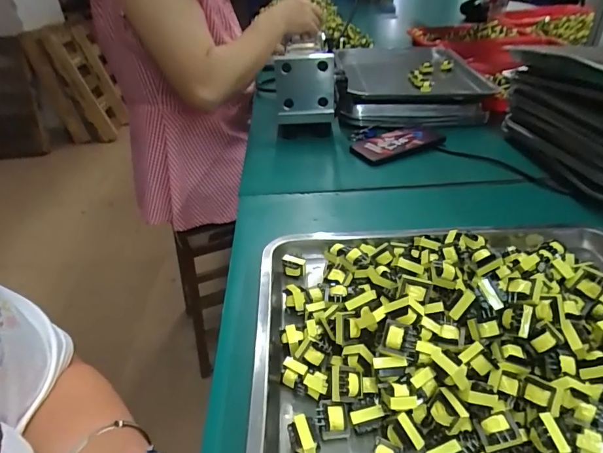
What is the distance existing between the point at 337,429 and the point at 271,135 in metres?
0.60

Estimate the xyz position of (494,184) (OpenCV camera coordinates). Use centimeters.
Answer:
(28.1, -6.0, 59.0)

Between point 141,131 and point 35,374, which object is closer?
point 35,374

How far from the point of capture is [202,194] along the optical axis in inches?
37.26

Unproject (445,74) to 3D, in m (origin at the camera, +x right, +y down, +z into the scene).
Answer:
(0.332, -0.352, 0.937)

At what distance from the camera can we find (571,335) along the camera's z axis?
1.009 feet

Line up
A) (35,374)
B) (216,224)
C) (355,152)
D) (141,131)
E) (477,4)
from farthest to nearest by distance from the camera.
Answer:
(477,4), (216,224), (141,131), (355,152), (35,374)

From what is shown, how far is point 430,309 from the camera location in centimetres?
32.9

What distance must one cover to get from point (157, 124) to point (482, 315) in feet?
2.52

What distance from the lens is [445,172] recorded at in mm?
614

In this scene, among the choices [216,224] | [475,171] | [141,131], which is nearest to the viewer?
[475,171]

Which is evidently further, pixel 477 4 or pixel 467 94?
pixel 477 4

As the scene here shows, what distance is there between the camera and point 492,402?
0.923ft

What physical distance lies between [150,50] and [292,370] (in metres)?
0.69

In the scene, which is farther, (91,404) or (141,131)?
(141,131)

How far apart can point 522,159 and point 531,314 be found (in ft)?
1.40

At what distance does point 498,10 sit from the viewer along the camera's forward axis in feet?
4.75

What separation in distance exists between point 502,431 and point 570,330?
0.10 meters

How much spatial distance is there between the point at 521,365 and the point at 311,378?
0.16 meters

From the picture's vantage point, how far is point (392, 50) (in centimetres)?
110.1

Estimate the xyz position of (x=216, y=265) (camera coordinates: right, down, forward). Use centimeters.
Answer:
(-31.7, 14.6, 151.8)

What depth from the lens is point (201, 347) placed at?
1.30m

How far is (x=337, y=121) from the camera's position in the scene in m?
0.78
